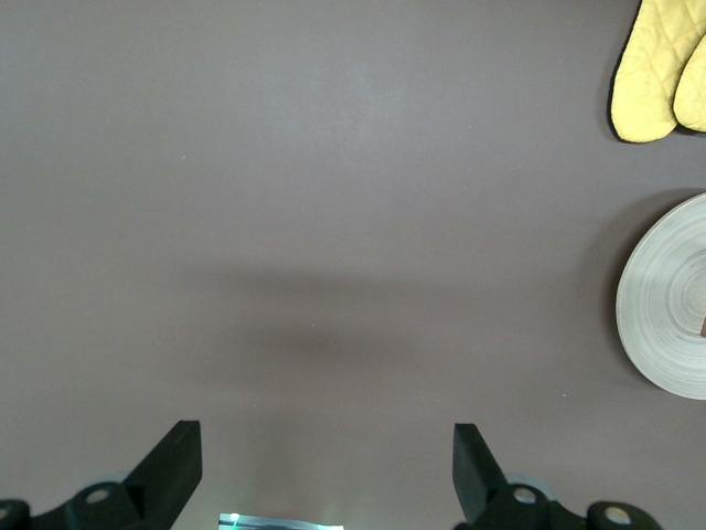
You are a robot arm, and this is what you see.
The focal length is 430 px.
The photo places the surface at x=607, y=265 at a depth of 592 mm.
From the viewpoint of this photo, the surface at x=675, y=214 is 548 mm away.
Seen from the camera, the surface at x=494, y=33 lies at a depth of 526 mm.
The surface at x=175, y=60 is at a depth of 526 mm.
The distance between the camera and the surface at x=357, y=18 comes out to 519 mm.
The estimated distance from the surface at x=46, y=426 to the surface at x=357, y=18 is 717 mm.
